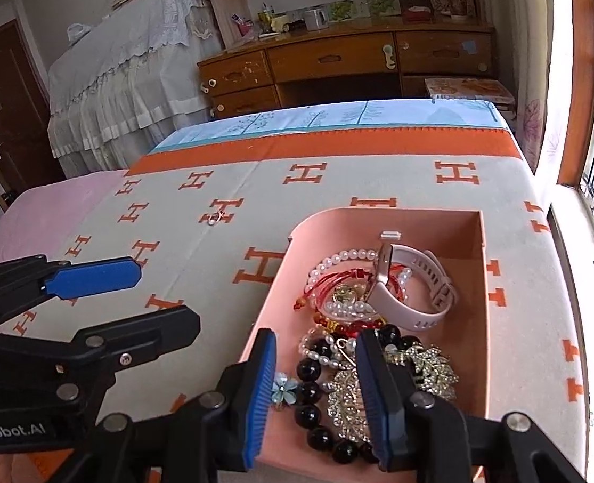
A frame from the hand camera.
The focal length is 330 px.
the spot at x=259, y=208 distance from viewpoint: 35.3 centimetres
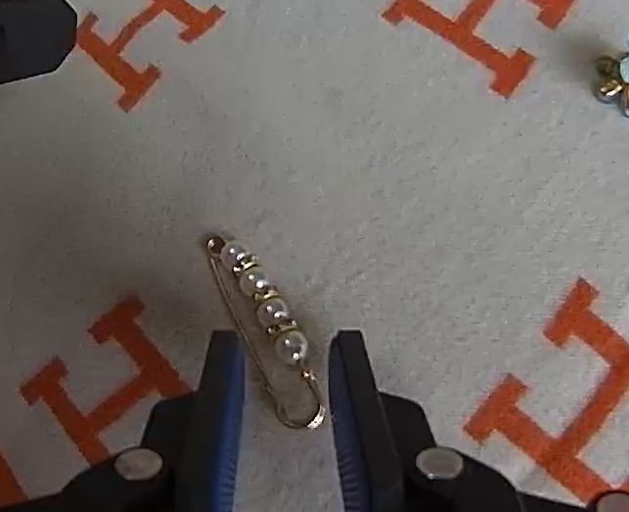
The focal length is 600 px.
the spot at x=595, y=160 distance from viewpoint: 14.0 centimetres
